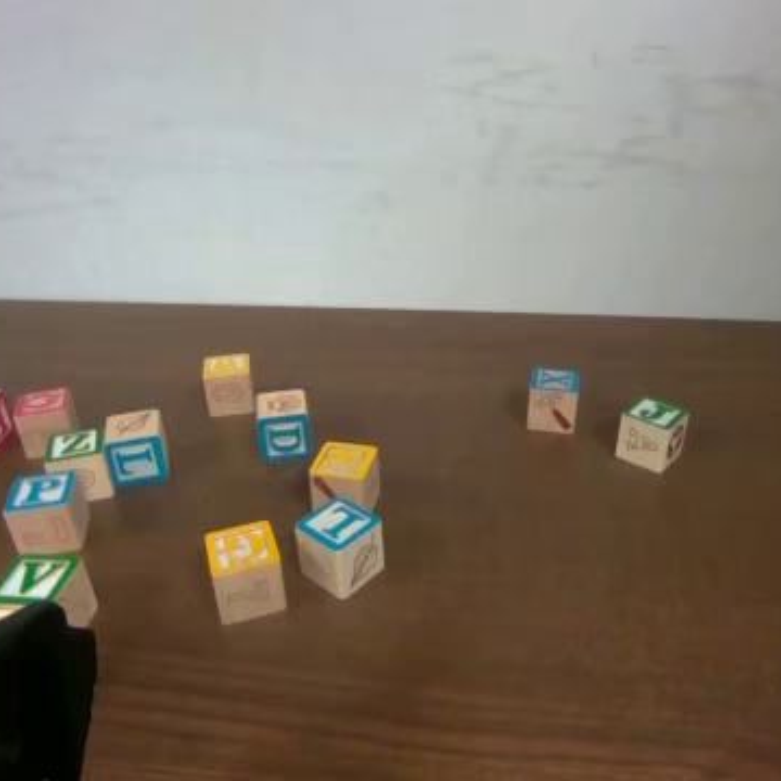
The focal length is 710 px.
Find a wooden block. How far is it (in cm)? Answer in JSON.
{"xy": [339, 532], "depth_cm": 33.1}
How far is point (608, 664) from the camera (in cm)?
30.3
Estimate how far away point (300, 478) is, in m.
0.42
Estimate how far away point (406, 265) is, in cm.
62.0
